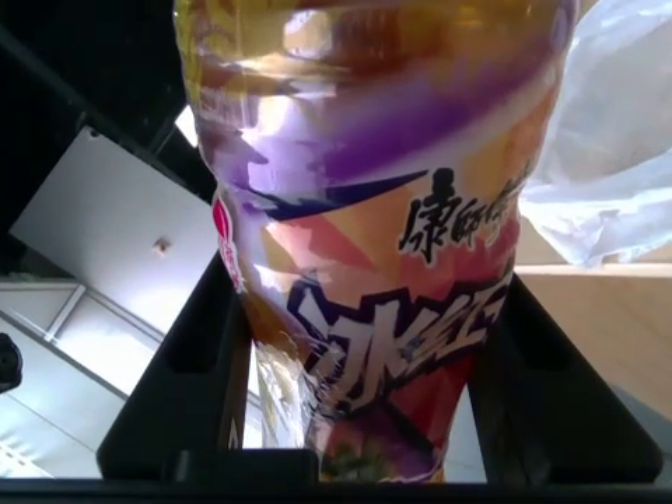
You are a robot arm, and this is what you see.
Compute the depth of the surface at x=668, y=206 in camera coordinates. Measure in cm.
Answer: 35.4 cm
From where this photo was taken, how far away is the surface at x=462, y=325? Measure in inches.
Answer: 3.3 in
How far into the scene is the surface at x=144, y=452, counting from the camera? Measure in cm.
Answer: 6.5 cm
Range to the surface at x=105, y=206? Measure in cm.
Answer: 345.5 cm
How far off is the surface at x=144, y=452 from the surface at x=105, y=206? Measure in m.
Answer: 3.835 m
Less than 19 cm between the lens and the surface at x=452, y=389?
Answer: yep
